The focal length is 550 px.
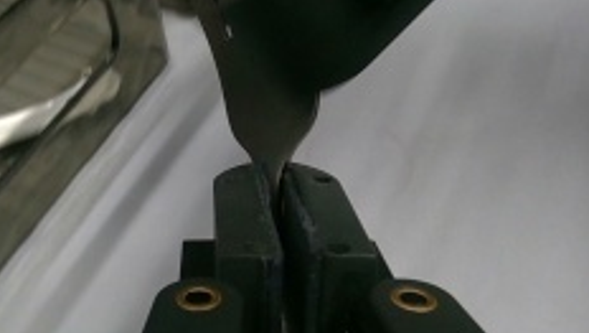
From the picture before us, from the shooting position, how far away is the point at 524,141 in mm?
225

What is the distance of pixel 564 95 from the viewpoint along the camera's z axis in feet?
0.79

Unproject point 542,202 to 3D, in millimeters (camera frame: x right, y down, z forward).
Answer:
(87, 13, 208)

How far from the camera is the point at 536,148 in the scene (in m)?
0.22

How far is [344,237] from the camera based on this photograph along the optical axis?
0.08m

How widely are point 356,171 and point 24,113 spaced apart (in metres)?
0.14

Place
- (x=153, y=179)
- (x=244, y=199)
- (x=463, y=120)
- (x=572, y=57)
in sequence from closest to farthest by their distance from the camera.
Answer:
(x=244, y=199) → (x=153, y=179) → (x=463, y=120) → (x=572, y=57)

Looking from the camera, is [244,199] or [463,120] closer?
[244,199]

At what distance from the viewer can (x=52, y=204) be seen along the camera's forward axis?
0.644 feet

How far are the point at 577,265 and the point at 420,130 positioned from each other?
72 millimetres

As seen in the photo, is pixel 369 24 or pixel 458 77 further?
pixel 458 77

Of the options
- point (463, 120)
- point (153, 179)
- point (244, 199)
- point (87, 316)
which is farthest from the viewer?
point (463, 120)

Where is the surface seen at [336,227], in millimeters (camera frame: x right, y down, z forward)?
(6, 9, 82)

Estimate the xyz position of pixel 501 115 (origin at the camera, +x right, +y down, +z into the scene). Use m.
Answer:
(0.081, -0.020, 0.232)

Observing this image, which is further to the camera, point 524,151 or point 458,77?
point 458,77

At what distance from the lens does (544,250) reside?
196 mm

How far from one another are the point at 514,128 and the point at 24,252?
192 mm

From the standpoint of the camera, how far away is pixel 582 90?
24.1 cm

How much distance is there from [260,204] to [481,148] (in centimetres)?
15.3

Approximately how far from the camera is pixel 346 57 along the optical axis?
87 mm

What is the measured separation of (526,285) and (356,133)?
8.1 centimetres

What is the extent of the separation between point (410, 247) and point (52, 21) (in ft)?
0.46

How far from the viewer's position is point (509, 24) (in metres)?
0.27
